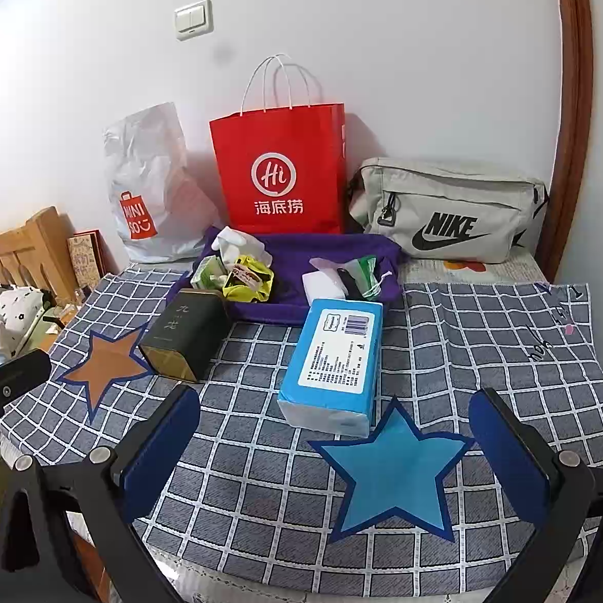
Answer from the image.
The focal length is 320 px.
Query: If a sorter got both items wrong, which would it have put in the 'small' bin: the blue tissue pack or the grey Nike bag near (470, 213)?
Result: The grey Nike bag
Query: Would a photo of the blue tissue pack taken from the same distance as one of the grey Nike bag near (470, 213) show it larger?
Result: No
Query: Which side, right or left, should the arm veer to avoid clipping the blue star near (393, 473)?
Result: Left
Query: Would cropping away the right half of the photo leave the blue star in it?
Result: No
